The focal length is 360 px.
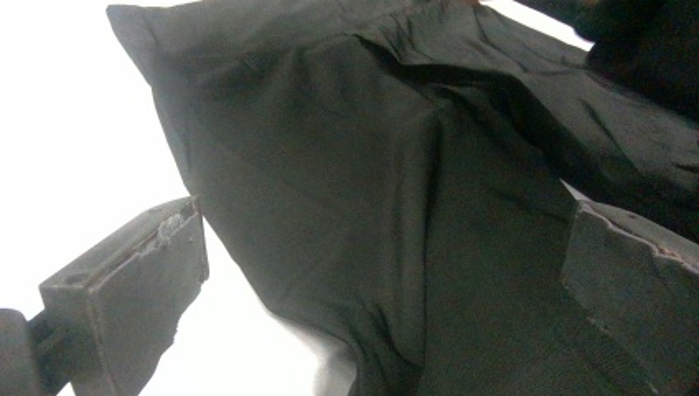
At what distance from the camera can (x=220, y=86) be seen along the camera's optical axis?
0.250m

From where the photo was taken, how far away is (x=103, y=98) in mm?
227

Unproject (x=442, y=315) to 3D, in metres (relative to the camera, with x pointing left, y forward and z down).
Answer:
(-0.045, 0.173, 0.057)

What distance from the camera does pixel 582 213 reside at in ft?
0.255

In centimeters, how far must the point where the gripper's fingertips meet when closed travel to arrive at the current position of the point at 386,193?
9.7

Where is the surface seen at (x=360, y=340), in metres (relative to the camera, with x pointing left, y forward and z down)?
(-0.005, 0.154, 0.061)

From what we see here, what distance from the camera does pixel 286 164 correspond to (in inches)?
8.37

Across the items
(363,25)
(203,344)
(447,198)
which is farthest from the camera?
(363,25)

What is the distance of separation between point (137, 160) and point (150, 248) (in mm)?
157

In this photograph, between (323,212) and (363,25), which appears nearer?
(323,212)

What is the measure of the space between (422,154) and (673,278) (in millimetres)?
180

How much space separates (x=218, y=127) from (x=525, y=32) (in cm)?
32.7

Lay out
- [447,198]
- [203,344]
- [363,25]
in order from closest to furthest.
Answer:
[203,344], [447,198], [363,25]

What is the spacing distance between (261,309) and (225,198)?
0.213ft

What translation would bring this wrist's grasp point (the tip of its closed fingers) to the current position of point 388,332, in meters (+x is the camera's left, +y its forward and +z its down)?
(-0.008, 0.049, 0.053)

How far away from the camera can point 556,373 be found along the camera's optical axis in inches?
6.33

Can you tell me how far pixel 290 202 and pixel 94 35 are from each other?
0.716 feet

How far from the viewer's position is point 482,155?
24.5 centimetres

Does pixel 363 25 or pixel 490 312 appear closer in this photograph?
pixel 490 312

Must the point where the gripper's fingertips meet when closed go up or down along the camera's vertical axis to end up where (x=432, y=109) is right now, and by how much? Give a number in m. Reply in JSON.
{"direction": "up", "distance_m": 0.073}

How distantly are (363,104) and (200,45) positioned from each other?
0.457 feet

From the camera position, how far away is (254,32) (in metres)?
0.304

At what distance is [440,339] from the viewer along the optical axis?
16.6cm

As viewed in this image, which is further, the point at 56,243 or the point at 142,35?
the point at 142,35

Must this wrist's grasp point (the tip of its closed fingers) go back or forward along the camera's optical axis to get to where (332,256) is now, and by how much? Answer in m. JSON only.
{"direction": "forward", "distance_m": 0.064}

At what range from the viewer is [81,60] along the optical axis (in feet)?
0.816

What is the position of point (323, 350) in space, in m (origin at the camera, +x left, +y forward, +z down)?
(0.011, 0.150, 0.064)
